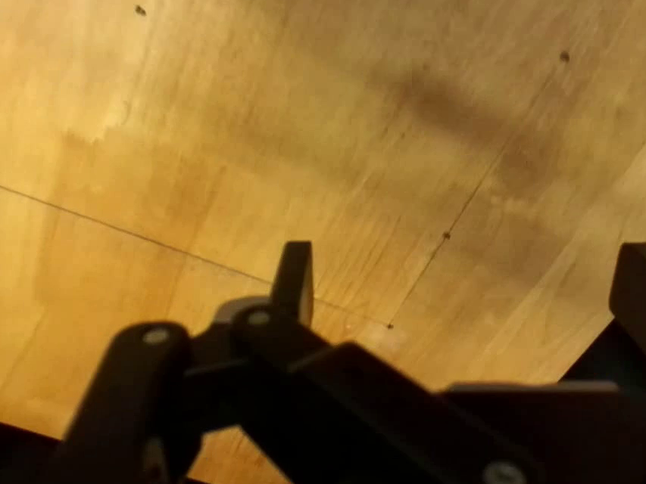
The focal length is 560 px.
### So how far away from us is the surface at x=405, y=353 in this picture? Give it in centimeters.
44.9 cm.

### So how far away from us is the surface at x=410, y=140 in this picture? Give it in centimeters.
37.2 cm.

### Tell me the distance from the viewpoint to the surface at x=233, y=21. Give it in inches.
13.6 in.

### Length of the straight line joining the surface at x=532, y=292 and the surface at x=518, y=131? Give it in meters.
0.129 m.

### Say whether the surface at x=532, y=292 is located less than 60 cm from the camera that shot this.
Yes.

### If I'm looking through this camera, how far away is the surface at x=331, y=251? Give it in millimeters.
412 mm.

